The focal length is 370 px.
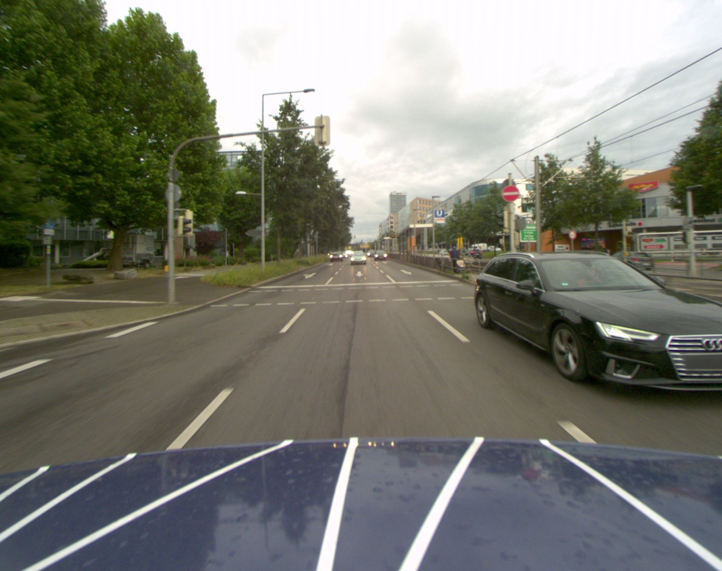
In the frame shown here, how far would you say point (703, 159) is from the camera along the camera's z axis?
26.7 meters

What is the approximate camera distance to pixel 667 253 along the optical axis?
136ft

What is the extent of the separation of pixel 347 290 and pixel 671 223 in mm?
66307

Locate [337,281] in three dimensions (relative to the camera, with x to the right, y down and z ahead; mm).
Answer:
(-1315, -301, 20248)

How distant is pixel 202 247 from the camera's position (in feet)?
219

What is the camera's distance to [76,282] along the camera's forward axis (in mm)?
16501

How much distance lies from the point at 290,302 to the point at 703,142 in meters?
33.0

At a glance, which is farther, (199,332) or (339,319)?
(339,319)

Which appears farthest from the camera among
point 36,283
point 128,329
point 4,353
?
point 36,283

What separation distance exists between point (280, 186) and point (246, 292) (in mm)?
15092

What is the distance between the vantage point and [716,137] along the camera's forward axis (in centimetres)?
2618

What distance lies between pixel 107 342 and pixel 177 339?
56.4 inches

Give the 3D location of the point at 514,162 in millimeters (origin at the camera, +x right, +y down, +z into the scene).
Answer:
(9366, -7542, 22229)

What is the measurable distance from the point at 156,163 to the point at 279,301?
13.8 m

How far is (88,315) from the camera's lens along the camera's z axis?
1025cm

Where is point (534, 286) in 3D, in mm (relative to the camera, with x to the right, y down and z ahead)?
(3213, 0, 6967)

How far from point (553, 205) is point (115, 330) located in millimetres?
55310

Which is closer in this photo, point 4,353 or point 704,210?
point 4,353

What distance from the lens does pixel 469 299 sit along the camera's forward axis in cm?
771

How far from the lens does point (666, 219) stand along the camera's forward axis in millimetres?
58704

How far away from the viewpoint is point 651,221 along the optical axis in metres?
59.8

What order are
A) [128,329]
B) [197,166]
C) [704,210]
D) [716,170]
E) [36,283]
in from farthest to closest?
[704,210], [716,170], [197,166], [36,283], [128,329]

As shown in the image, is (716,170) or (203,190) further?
(716,170)
